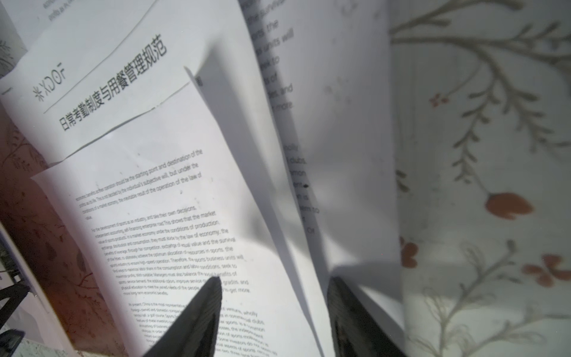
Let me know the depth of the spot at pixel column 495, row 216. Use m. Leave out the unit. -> 0.070
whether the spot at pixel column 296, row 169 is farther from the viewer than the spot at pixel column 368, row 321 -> yes
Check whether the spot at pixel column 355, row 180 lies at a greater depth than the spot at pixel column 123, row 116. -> no
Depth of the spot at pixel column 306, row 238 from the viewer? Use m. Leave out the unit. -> 0.100
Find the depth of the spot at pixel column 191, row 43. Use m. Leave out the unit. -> 0.091
